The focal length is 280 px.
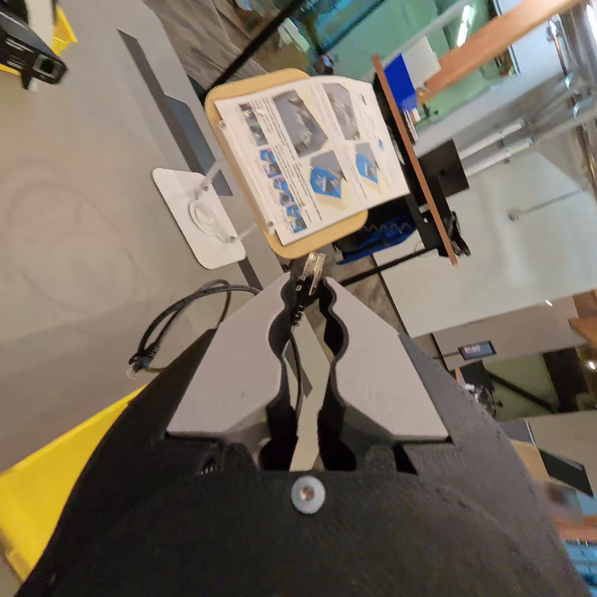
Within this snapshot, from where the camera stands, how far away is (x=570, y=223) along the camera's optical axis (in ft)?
11.84

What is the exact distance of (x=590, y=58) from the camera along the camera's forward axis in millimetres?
2064

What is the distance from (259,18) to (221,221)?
4.20m

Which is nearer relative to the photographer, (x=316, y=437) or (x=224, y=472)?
(x=224, y=472)

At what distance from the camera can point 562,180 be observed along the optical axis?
11.490ft

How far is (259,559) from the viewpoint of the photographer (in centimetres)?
4.1

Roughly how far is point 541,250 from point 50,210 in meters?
5.13

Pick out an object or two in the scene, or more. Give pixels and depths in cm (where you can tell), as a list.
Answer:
- white stand [198, 217]: 61.7 cm
- black cord [297, 349]

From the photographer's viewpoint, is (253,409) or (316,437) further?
(316,437)

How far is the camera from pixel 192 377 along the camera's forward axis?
3.04 inches

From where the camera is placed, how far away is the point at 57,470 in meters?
0.31

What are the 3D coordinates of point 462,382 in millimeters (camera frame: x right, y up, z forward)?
(1448, -742, 2373)

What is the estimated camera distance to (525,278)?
13.072 ft

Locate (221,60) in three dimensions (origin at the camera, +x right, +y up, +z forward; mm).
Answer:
(-696, 2163, 2601)

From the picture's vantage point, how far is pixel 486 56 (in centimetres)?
209.6

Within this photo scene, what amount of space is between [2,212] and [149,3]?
2.62m

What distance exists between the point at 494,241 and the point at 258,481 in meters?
4.97

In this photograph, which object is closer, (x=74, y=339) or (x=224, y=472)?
(x=224, y=472)
